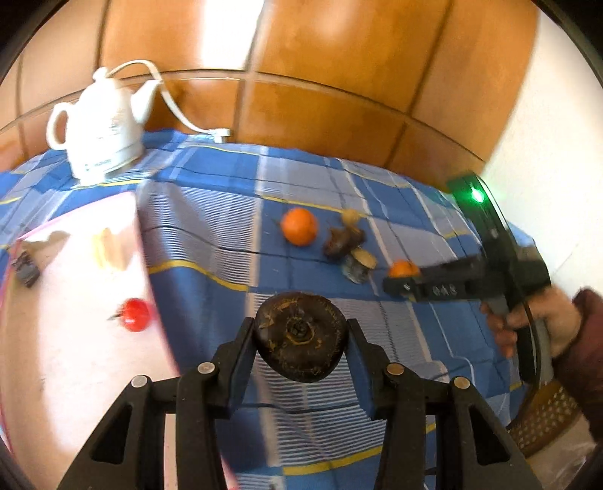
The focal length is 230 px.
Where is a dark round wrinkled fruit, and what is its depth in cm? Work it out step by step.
Location: (300, 332)
Edges: (254, 328), (345, 345)
Apparent span = √((345 - 254)² + (345 - 328)²) = 93 px
Real span ≈ 4.2 cm
Depth = focal length × real span / apparent span = 230 × 4.2 / 93 = 10.4 cm
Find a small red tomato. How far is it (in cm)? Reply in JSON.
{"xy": [135, 315], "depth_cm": 13.2}
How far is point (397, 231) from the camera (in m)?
0.348
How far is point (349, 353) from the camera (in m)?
0.096
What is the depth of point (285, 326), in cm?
10.0
